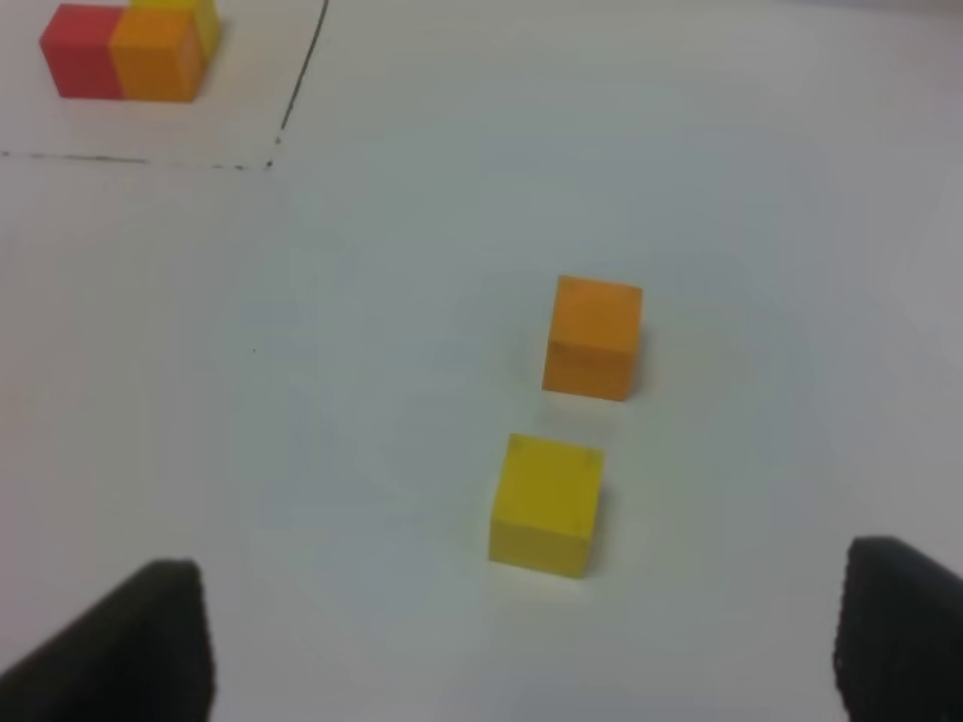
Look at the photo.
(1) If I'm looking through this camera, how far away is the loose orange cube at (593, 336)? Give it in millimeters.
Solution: About 416 mm.
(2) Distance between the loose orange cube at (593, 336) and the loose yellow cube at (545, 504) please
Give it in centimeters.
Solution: About 9.0 cm.
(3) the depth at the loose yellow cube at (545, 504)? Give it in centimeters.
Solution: About 36.3 cm.
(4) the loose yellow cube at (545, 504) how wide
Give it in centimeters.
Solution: About 4.0 cm.
